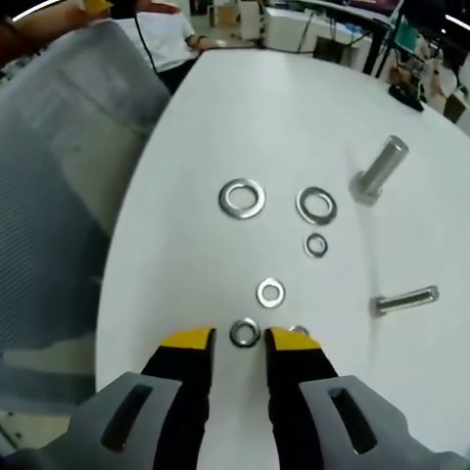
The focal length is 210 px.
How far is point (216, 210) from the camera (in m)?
0.15
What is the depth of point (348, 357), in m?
0.11
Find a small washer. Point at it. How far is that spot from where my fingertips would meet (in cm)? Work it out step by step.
Where the fingertips would meet: at (237, 333), depth: about 12.5 cm
Small washer: at (246, 333), depth: about 12.1 cm
Forward = object depth - fingertip depth = 12.1 - 12.5 = -0.4 cm
Right of the fingertips: about 0.5 cm
Down from the fingertips: about -0.2 cm
Distance = sqrt(forward^2 + right^2 + down^2) = sqrt((-0.4)^2 + 0.5^2 + (-0.2)^2) = 0.7 cm
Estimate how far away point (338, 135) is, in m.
0.19
